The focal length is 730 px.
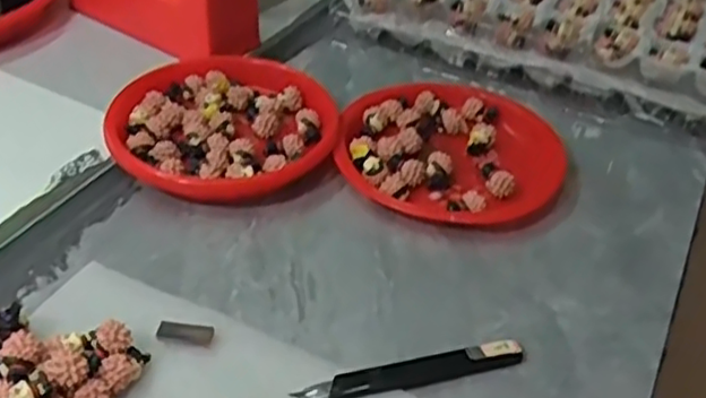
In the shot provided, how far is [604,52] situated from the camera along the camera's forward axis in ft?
2.342

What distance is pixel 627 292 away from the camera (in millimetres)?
508

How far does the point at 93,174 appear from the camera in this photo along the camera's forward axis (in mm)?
584

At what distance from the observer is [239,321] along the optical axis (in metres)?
0.466

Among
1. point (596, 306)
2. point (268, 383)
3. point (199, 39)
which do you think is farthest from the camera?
point (199, 39)

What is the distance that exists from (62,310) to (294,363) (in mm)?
152

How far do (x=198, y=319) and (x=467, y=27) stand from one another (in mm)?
436

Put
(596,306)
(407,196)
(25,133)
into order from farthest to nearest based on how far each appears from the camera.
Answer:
1. (25,133)
2. (407,196)
3. (596,306)

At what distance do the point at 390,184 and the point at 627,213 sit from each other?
191 millimetres

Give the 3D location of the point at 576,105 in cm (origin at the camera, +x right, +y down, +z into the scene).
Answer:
(21.6, -9.0, 70.8)

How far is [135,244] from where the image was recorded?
523 mm

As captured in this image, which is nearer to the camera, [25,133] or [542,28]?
[25,133]

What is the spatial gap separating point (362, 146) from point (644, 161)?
251 mm

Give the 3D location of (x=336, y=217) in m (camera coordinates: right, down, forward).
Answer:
(-0.013, 0.014, 0.563)

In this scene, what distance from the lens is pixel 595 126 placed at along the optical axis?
69.0cm

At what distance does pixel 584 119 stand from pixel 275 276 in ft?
1.169

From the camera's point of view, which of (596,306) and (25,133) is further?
(25,133)

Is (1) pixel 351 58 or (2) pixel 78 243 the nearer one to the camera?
(2) pixel 78 243

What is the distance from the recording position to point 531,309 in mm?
487

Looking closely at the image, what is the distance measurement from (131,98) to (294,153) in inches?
5.91

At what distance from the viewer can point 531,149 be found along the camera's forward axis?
638 mm

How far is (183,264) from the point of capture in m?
0.509

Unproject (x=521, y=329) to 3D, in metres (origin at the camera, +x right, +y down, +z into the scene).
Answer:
(0.108, 0.084, 0.471)
